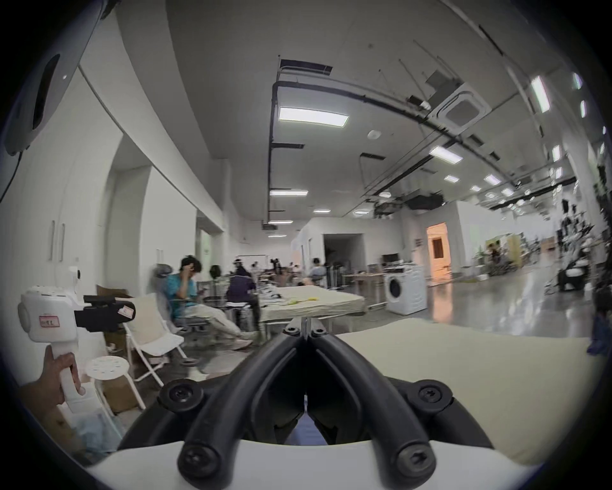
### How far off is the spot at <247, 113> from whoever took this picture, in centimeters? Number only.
397.7

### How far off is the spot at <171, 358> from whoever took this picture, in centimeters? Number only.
133.9

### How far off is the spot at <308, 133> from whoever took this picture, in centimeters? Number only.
518.2

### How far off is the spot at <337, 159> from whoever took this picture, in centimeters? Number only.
668.9

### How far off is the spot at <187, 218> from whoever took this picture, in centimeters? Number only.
298.5

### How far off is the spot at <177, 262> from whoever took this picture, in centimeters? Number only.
249.9

